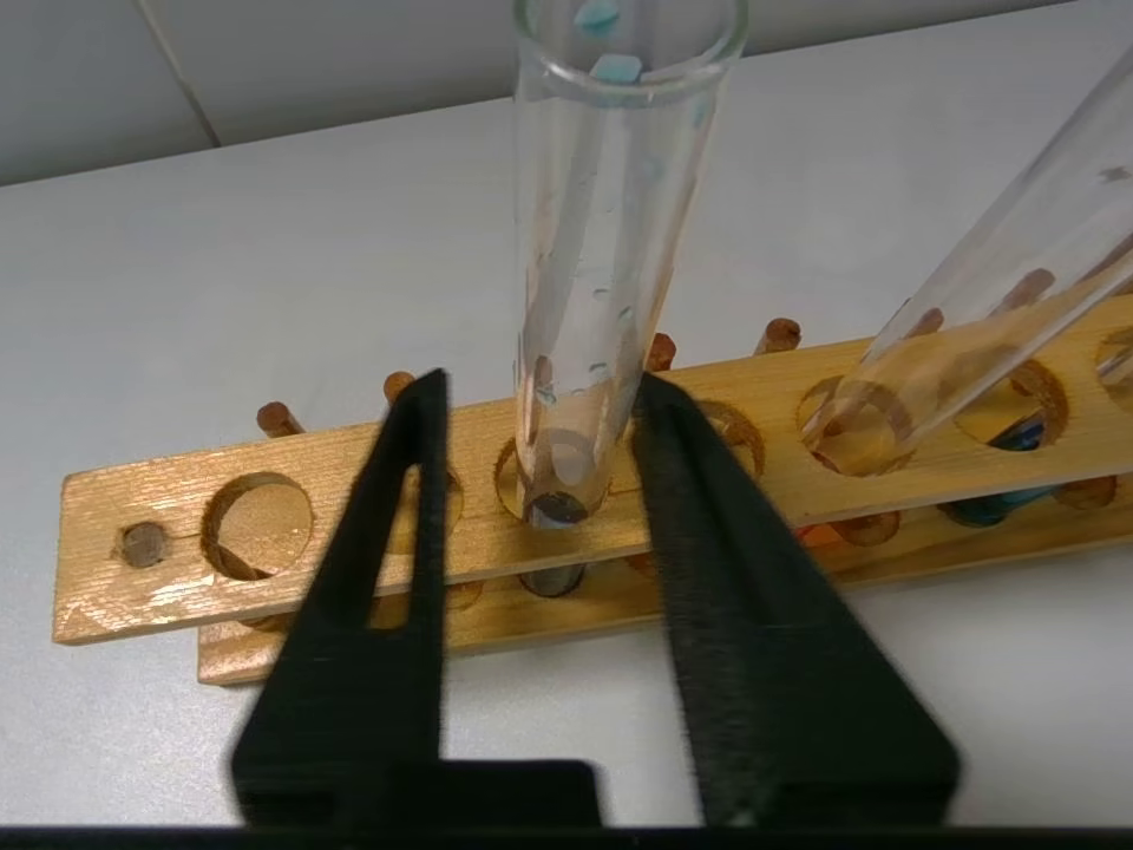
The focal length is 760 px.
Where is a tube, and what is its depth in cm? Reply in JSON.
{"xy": [1131, 175], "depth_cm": 8.2}
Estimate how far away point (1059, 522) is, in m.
0.21
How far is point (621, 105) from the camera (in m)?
0.06
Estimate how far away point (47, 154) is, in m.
0.33
